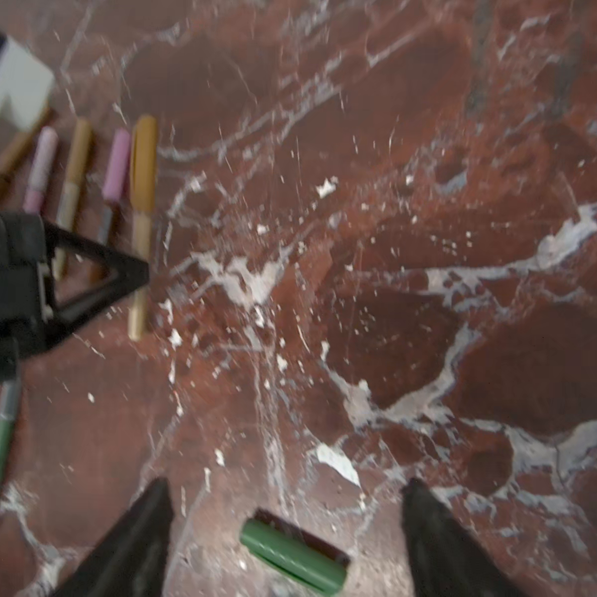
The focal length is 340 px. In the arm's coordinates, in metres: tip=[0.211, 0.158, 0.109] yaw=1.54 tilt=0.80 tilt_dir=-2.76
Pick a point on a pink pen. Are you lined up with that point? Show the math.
Pink pen: at (47, 144)
Spot straight below the gripper: (349, 443)
Error right in the picture ≈ -0.272 m
Error up in the picture ≈ 0.247 m
Picture right, in the arm's axes = (cos(yaw), sin(yaw)) = (cos(1.54), sin(1.54)) = (0.031, 1.000)
Picture up, in the arm's axes = (-sin(yaw), cos(yaw)) = (-1.000, 0.031)
Move = error right · picture right + error up · picture up = -0.272 · (0.031, 1.000) + 0.247 · (-1.000, 0.031) = (-0.255, -0.264) m
New position = tip + move = (0.211, 0.158) + (-0.255, -0.264) = (-0.044, -0.106) m
Length of the move = √((-0.255)² + (-0.264)²) = 0.367 m
Lined up (within 0.02 m)? 0.367 ≥ 0.02, so no
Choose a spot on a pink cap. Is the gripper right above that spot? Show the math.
Pink cap: at (117, 170)
Spot straight below the gripper: (349, 443)
Error right in the picture ≈ -0.179 m
Error up in the picture ≈ 0.197 m
Picture right, in the arm's axes = (cos(yaw), sin(yaw)) = (cos(1.54), sin(1.54)) = (0.031, 1.000)
Picture up, in the arm's axes = (-sin(yaw), cos(yaw)) = (-1.000, 0.031)
Move = error right · picture right + error up · picture up = -0.179 · (0.031, 1.000) + 0.197 · (-1.000, 0.031) = (-0.203, -0.173) m
New position = tip + move = (0.211, 0.158) + (-0.203, -0.173) = (0.008, -0.015) m
Length of the move = √((-0.203)² + (-0.173)²) = 0.267 m
Lined up (within 0.02 m)? 0.267 ≥ 0.02, so no
